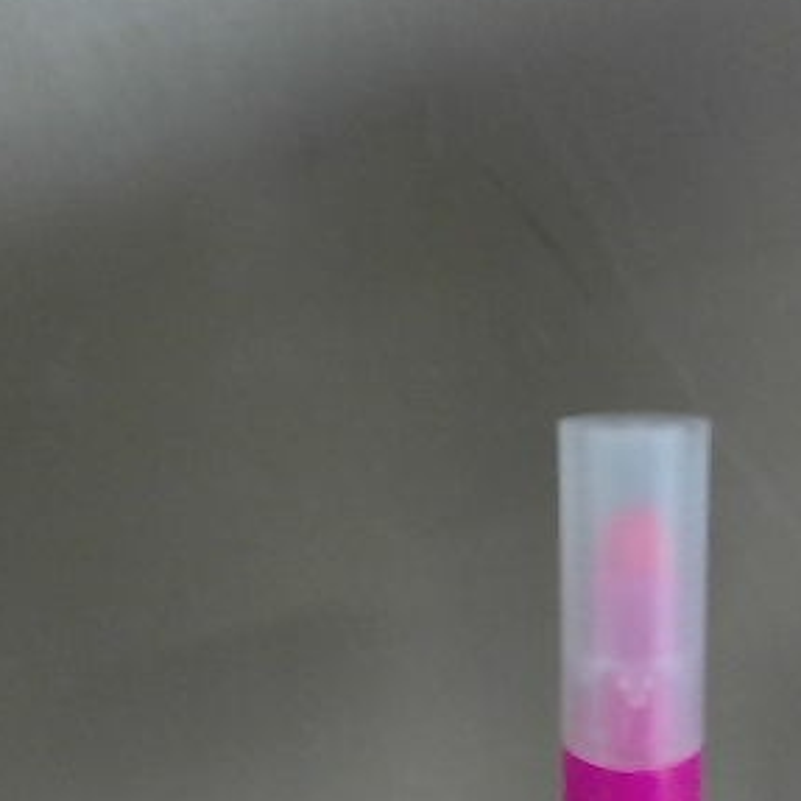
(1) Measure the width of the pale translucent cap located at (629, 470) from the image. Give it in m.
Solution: Approximately 0.016 m
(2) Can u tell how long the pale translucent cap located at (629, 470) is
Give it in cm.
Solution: Approximately 3.8 cm
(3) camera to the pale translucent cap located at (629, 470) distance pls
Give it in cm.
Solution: Approximately 13.8 cm
